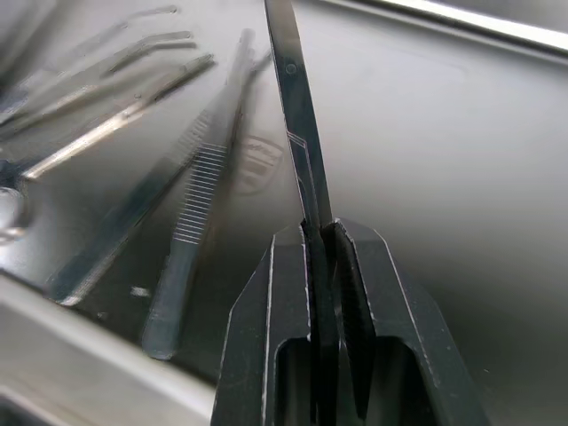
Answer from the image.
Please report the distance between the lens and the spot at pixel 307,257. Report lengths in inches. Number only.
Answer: 3.0
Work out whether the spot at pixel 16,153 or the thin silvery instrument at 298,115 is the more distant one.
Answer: spot at pixel 16,153
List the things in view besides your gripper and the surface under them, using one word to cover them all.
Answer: Instruments
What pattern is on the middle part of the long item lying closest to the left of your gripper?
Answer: It has a row of short parallel ridges across it.
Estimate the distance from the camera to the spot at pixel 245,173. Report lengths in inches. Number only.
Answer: 5.5
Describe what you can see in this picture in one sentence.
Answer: My dark gripper holds a thin, flat metal piece over a shiny metal tray, with several slender metal instruments lying to the left.
